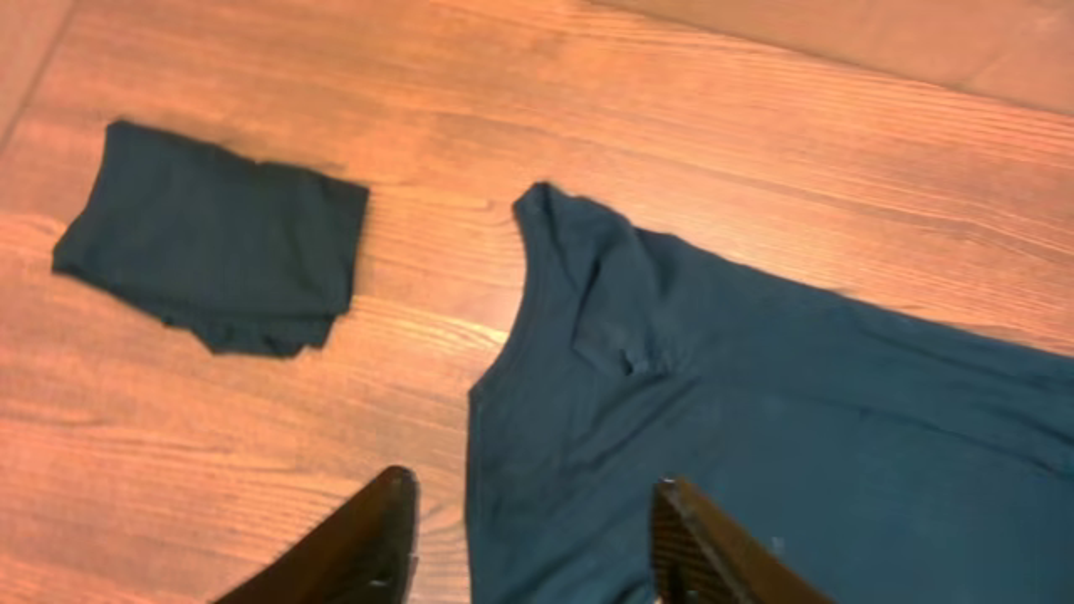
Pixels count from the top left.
Stitching this image onto the right end of a panorama, would the garment at x=866, y=426 sit nearer the stitch line than the far edge? no
If you ran np.flipud on the photo, which side would the fabric at x=213, y=234 appear on, right or left? left
Someone sharing the camera's viewpoint is told to glance toward the fabric at x=213, y=234. With 12 o'clock straight ahead, should they glance nearer 3 o'clock or 9 o'clock? 9 o'clock
Would the garment at x=866, y=426 be cut away before the middle if you cropped the photo bit by bit from its right side? yes
